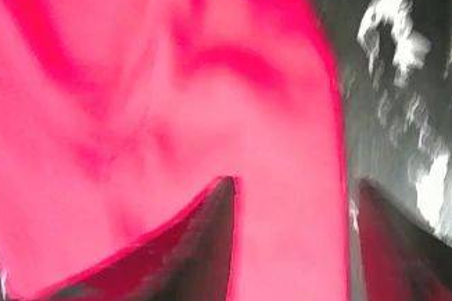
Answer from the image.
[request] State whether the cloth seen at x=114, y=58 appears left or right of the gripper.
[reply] left
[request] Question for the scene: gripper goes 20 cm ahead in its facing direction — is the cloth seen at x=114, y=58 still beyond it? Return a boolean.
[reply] false
